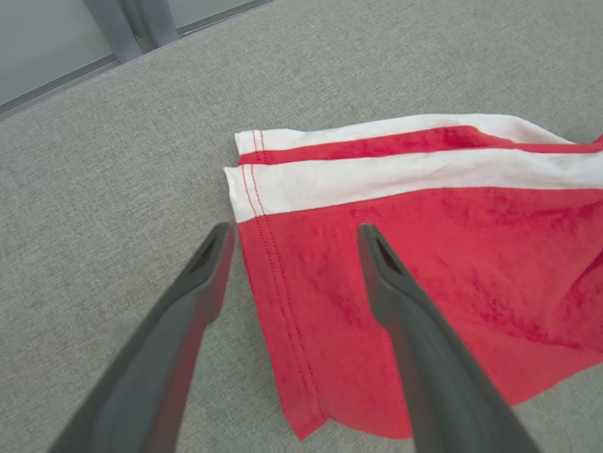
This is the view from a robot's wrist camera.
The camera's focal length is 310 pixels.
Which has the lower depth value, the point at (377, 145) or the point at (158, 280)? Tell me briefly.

The point at (158, 280) is in front.

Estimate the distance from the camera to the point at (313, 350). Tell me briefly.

Estimated at 174 mm.

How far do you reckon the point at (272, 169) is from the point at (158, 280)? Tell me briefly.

That's roughly 97 mm.

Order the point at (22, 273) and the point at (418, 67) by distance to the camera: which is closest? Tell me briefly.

The point at (22, 273) is closest.

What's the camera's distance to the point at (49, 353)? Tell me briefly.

Approximately 158 mm.

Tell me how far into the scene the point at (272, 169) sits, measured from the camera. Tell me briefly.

Its depth is about 199 mm.

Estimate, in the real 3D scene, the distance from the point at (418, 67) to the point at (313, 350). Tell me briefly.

About 234 mm.

